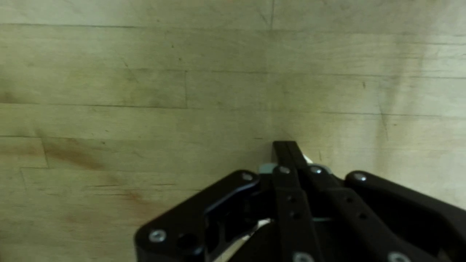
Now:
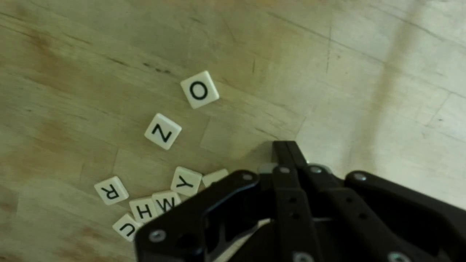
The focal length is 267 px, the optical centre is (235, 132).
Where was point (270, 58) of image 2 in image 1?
[333, 146]
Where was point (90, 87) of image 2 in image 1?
hidden
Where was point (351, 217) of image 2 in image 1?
on the gripper
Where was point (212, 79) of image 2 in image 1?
hidden
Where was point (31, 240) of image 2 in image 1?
out of view
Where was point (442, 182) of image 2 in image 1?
out of view
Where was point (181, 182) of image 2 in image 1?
out of view
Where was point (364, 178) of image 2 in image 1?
on the gripper
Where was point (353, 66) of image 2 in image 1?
[410, 127]
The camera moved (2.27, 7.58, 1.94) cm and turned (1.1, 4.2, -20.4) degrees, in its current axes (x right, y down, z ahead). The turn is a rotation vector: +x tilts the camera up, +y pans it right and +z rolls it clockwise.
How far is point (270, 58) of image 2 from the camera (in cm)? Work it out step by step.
In image 1: (333, 146)
Lens distortion: small
Corrected for the turn = (333, 146) rotated by (-1.1, -4.2, 20.4) degrees = (300, 180)
Parallax in y = 180 - 58 = 122 px
Pixels from centre = 180 - 132 = 48 px
Depth = (focal length · move down - pixels from centre · move ahead) / parallax = (267 · 7.58 - 48 · 1.94) / 122 = (2023.86 - 93.12) / 122 = 1930.74 / 122 = 15.8 cm
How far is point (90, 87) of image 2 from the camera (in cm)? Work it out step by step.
In image 1: hidden, so can't triangulate
Depth by eye ≈ 17.3 cm
